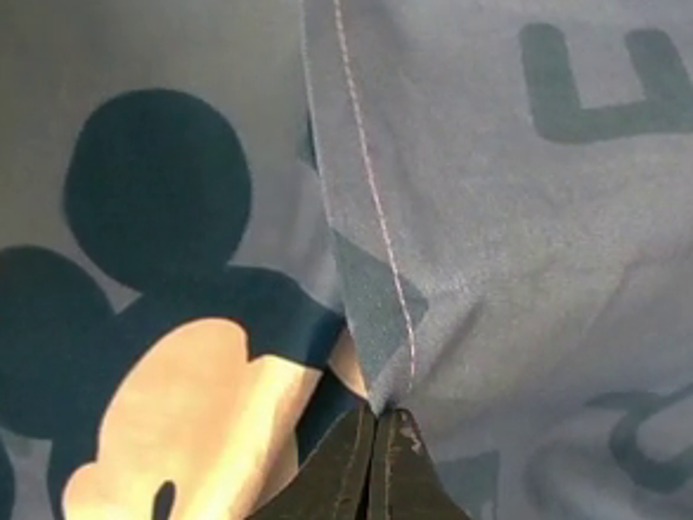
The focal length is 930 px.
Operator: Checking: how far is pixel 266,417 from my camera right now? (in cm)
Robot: It's 31.4 centimeters away.
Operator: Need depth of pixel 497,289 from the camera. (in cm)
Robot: 26.2 centimeters.
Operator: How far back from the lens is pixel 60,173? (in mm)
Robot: Looks like 339 millimeters.
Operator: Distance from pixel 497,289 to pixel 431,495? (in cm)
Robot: Estimated: 16.4 centimeters.
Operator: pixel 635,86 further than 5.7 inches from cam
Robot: yes
